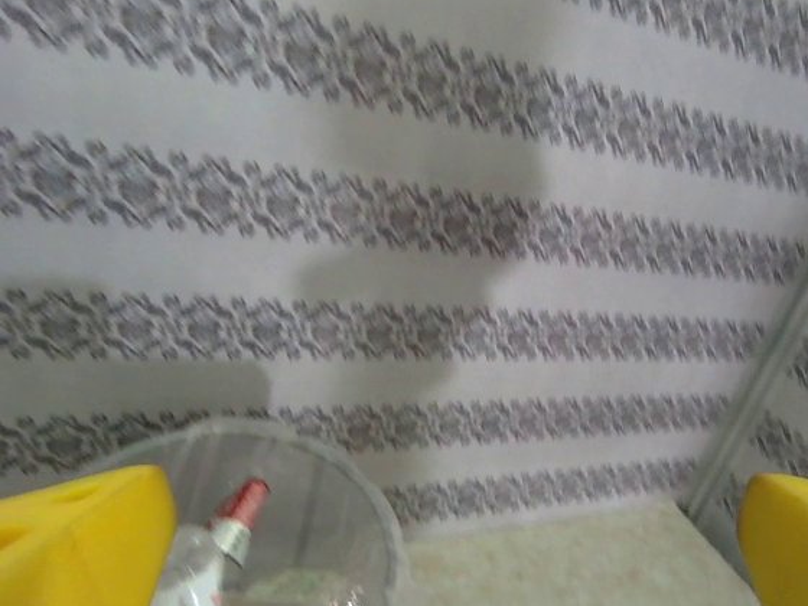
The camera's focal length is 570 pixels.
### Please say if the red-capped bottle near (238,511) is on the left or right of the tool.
Left.

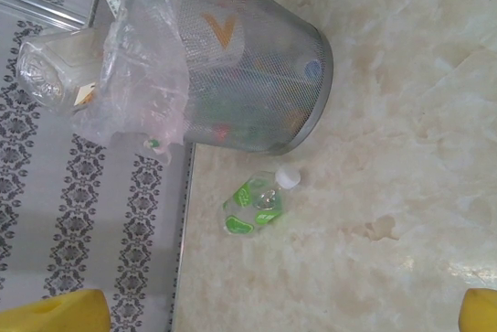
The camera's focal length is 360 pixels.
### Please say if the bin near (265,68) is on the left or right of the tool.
Left.

